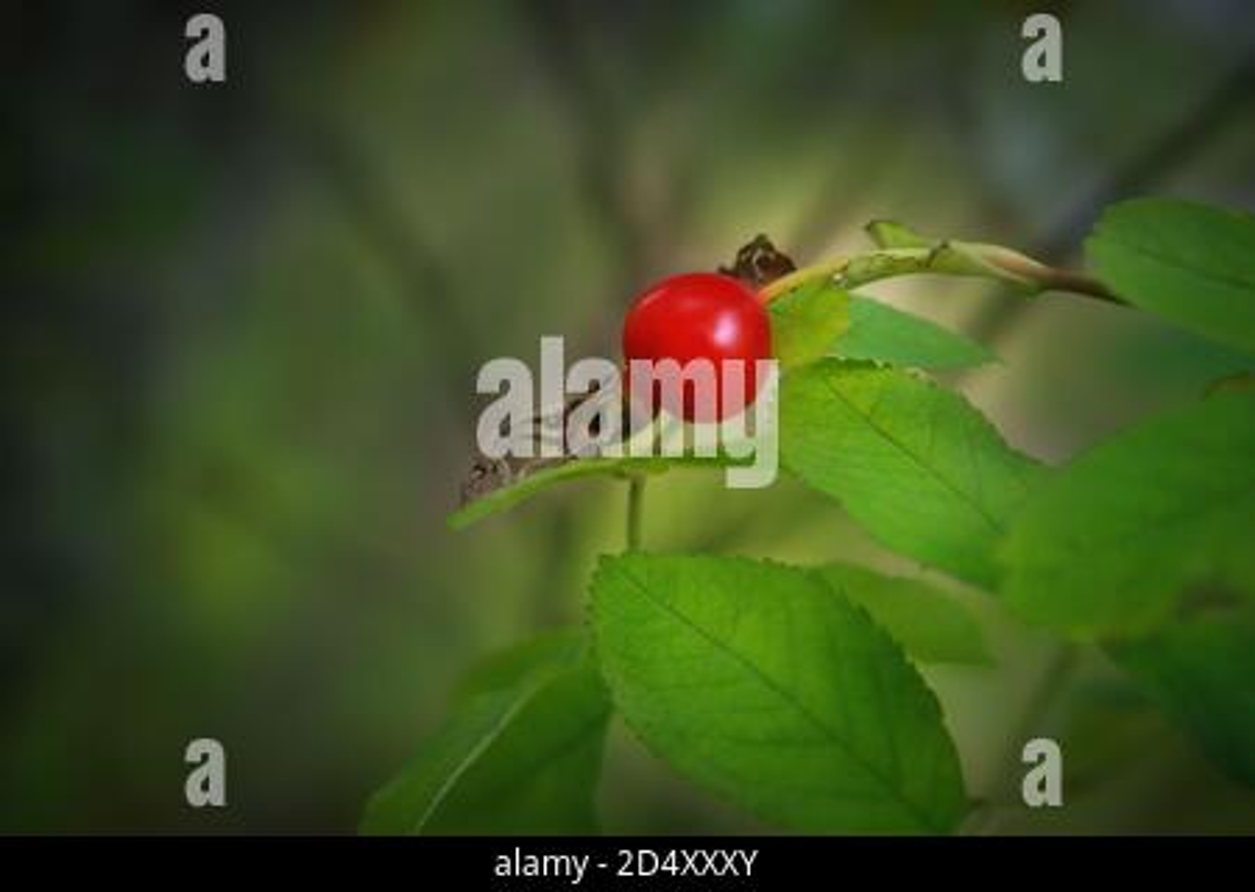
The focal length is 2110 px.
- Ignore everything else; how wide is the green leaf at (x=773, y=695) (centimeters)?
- Approx. 1.8 cm
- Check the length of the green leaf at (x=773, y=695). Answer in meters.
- Approx. 0.034 m
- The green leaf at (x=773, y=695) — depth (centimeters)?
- Approx. 16.6 cm
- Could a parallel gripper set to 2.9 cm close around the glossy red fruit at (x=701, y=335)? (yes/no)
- Yes
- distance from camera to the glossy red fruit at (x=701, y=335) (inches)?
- Approx. 7.4 in
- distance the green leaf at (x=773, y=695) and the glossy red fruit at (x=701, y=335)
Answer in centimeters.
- Approx. 3.7 cm
